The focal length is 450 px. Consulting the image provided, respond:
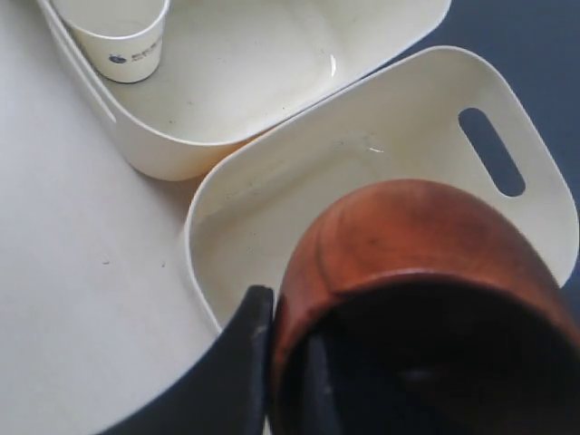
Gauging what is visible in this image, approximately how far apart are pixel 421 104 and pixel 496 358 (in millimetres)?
257

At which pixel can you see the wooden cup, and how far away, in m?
(408, 236), 0.092 m

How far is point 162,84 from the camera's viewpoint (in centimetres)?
36.3

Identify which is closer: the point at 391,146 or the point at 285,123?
the point at 285,123

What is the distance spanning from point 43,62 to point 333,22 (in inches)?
9.58

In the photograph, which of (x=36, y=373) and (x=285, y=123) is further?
(x=36, y=373)

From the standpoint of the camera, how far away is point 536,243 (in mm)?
314

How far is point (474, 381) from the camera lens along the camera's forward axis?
0.121 m

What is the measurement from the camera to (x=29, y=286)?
310 mm

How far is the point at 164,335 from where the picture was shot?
0.336 meters

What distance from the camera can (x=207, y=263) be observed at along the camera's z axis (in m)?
0.351

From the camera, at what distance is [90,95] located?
0.956 feet

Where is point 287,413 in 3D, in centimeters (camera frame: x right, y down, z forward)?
(0.0, 4.5, 9.3)

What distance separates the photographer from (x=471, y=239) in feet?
0.303

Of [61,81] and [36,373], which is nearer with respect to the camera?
[36,373]

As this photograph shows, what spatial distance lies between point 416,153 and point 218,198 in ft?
0.573

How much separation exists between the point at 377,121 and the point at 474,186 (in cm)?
9.3

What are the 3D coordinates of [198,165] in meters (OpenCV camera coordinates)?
(-0.056, -0.020, 0.279)
